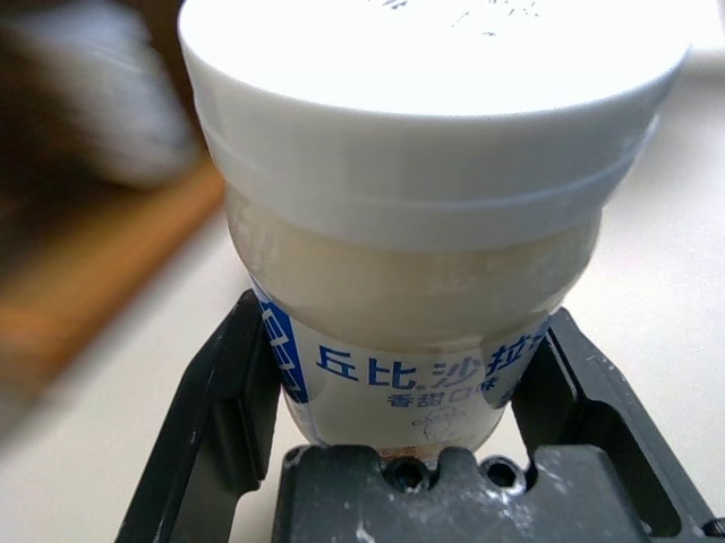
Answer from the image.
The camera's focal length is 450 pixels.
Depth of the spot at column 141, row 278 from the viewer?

Around 221mm.

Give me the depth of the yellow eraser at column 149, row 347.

I can't tell, because I don't see any yellow eraser.

